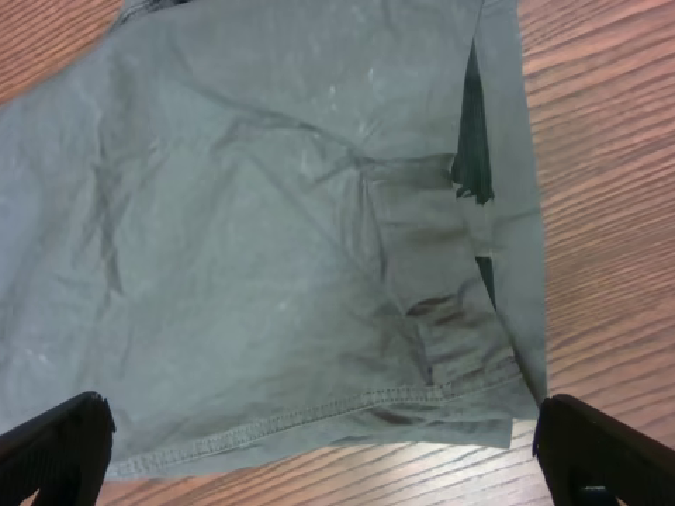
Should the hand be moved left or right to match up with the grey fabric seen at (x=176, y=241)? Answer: Left, judging by the image.
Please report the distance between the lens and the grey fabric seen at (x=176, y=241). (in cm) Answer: The camera is 31.0 centimeters from the grey fabric seen at (x=176, y=241).
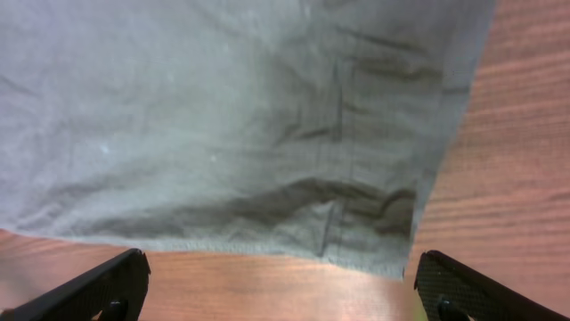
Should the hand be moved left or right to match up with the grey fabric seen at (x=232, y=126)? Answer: Left, judging by the image.
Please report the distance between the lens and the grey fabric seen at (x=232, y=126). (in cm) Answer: The camera is 19.7 centimeters from the grey fabric seen at (x=232, y=126).
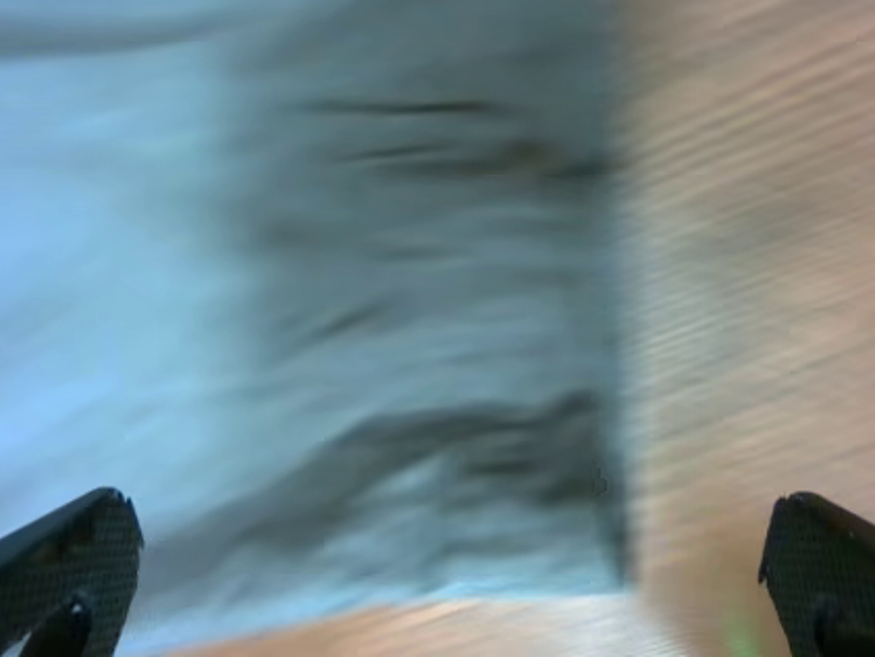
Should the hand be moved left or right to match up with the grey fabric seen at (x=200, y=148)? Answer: Left, judging by the image.
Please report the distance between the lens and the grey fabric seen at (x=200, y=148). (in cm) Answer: The camera is 17.0 centimeters from the grey fabric seen at (x=200, y=148).
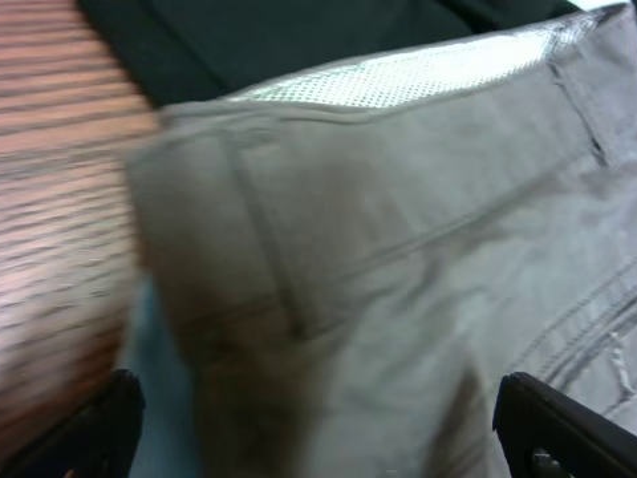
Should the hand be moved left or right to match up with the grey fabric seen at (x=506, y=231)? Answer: Right, judging by the image.
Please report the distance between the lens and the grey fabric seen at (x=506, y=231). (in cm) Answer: The camera is 12.4 centimeters from the grey fabric seen at (x=506, y=231).
